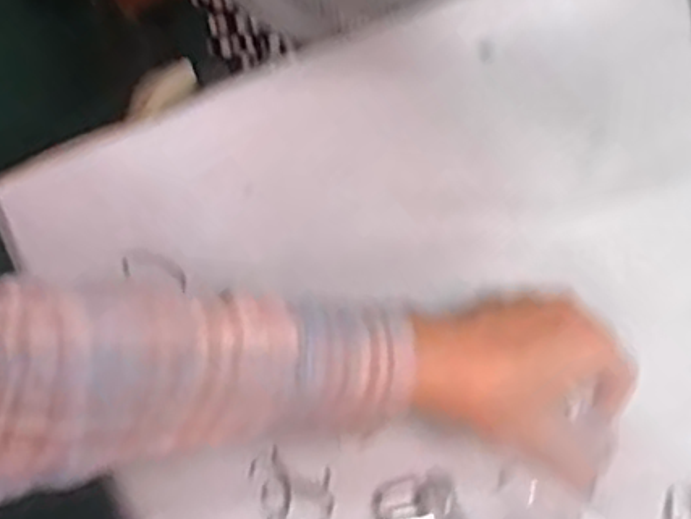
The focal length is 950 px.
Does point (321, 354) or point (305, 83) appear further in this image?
point (305, 83)

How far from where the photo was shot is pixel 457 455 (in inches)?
18.85

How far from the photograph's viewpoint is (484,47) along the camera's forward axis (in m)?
0.593

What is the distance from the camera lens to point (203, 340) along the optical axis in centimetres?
36.5

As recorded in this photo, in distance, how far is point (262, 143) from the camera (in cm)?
56.0

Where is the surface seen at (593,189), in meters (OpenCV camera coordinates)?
(0.143, -0.040, 0.550)

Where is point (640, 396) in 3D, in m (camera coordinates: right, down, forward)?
(0.153, 0.072, 0.494)

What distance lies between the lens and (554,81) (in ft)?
1.915

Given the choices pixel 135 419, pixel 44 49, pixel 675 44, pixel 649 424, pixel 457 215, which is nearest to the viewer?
pixel 135 419

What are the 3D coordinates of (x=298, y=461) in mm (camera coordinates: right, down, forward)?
(-23, 101, 476)

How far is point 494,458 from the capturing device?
18.77 inches

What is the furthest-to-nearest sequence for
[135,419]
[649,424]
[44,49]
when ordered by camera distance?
[44,49], [649,424], [135,419]

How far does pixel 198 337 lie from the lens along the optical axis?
36.5 cm

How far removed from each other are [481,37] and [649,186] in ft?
0.457

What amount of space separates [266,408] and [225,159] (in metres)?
0.217

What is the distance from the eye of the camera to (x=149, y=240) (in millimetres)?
528

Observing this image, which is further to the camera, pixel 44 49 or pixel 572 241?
pixel 44 49

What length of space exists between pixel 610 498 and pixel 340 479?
13.5 cm

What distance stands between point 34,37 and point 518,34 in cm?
118.3

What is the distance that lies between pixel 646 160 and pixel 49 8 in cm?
123.4

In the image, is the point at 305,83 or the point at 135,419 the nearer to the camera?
the point at 135,419

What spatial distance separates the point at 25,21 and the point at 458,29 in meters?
1.168

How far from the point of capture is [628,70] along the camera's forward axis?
0.588m
